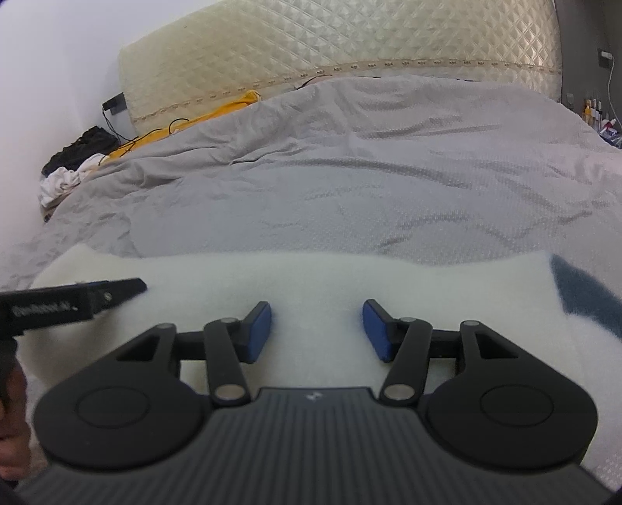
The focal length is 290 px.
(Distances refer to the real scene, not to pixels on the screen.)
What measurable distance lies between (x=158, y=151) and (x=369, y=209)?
1.996 ft

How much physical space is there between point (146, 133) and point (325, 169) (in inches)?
37.60

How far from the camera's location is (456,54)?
0.751 metres

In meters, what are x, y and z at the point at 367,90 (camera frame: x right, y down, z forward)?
(0.119, -0.355, 0.611)

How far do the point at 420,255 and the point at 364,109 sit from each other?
0.464 m

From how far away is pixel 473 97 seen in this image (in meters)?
0.572

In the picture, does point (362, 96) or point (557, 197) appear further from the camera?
point (362, 96)

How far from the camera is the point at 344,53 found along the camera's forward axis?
2.676ft

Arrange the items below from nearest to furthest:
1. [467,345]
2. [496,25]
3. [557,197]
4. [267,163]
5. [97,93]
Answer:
[467,345] < [557,197] < [267,163] < [496,25] < [97,93]

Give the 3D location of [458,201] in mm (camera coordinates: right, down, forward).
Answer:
(184, -51, 342)

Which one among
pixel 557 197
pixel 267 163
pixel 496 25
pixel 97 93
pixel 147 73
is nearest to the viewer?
pixel 557 197

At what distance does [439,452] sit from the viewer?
3.8 centimetres

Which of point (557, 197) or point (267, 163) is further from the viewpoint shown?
point (267, 163)

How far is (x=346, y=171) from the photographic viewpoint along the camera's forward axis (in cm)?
46.5

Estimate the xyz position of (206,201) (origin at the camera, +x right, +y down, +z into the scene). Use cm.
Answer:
(-19.6, -6.8, 48.3)

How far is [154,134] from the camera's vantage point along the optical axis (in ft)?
2.961

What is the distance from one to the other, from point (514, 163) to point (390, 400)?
510mm

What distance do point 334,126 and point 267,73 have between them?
45.8 centimetres

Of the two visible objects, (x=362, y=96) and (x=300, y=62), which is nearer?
(x=362, y=96)

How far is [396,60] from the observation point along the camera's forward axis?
31.55 inches

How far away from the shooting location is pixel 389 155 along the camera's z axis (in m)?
0.488

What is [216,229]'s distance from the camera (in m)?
0.395

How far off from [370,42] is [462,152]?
59.1cm
